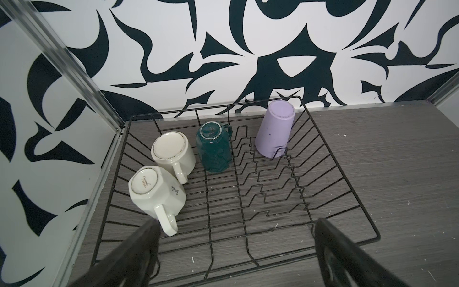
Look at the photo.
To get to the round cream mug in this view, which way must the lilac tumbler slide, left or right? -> left
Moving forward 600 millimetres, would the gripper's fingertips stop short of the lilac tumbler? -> No.
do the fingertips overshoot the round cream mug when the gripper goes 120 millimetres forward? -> No.
